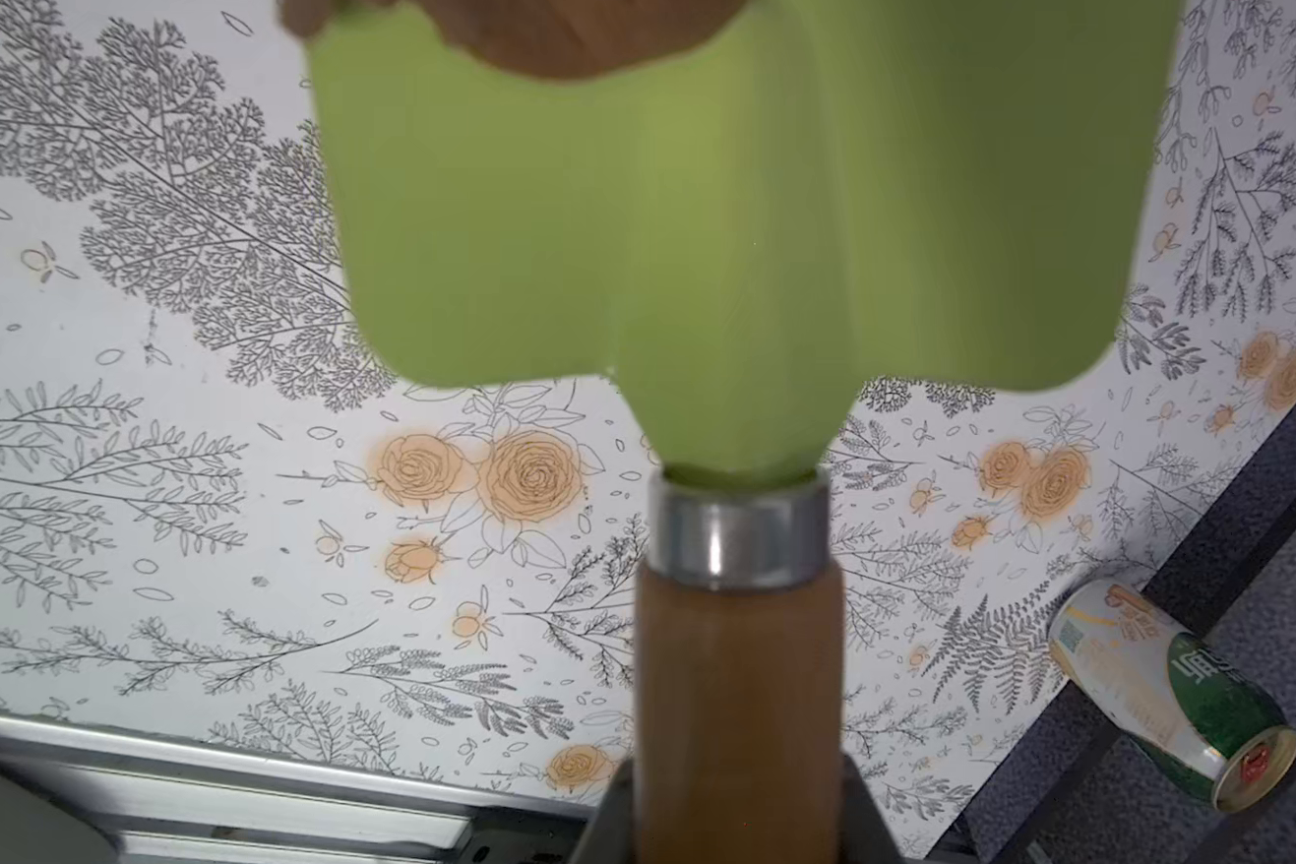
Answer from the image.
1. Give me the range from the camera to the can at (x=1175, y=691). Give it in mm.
344
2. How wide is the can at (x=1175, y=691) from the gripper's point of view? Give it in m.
0.061
